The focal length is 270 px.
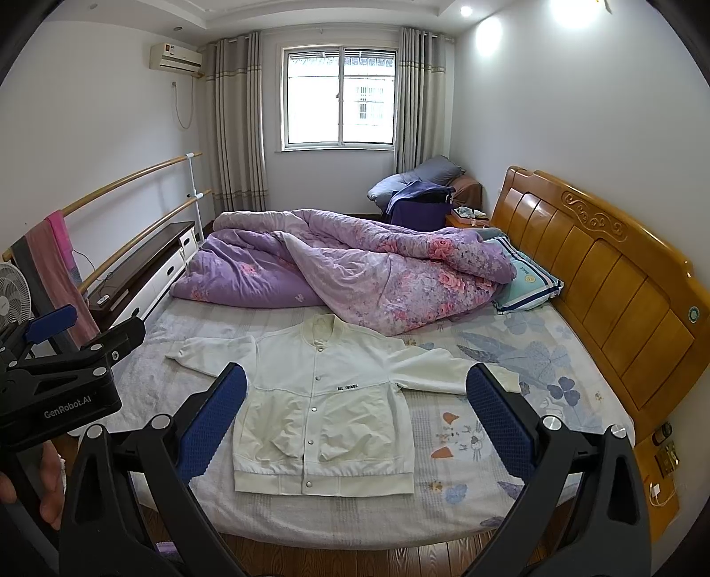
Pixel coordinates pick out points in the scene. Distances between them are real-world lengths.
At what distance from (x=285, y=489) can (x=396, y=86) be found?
359.4cm

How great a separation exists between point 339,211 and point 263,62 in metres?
2.227

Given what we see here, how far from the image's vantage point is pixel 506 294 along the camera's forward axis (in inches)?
45.44

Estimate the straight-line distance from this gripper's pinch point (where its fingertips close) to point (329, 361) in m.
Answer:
0.810

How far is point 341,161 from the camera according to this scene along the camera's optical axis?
3.060 meters

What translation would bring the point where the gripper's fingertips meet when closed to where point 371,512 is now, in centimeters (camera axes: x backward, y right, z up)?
(-36.0, 4.1, -49.5)

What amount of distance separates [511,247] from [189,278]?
1.805 meters

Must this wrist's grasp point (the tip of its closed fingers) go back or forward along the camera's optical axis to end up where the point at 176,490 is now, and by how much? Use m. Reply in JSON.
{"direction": "back", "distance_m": 0.085}

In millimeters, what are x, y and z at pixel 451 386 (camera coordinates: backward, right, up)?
(-816, 317, -317)

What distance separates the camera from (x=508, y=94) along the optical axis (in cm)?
148.5

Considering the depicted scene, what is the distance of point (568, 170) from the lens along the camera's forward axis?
3.530ft

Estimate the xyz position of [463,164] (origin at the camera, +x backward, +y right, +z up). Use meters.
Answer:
(-2.607, 1.202, 1.359)

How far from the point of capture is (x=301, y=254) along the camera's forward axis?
47.88 inches

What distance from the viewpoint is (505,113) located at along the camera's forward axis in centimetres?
160.7

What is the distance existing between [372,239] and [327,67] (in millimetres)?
2750

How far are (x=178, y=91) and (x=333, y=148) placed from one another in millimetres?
2079

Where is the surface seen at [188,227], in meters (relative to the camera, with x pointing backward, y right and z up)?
(-2.272, -1.609, 0.600)

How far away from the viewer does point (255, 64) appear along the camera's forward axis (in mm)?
2246

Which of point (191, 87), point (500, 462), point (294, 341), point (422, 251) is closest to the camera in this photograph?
point (500, 462)

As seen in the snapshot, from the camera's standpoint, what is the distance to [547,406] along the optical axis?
2.279 feet

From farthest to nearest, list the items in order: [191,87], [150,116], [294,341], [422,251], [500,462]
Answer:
[191,87]
[150,116]
[422,251]
[294,341]
[500,462]

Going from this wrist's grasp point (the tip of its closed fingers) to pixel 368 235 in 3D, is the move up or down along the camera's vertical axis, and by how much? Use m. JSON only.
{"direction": "up", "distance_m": 0.311}

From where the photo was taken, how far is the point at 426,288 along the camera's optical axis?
1.062 metres

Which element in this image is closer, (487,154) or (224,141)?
(487,154)

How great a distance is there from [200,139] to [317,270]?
3002 millimetres

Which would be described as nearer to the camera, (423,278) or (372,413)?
(372,413)

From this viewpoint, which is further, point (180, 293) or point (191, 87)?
point (191, 87)
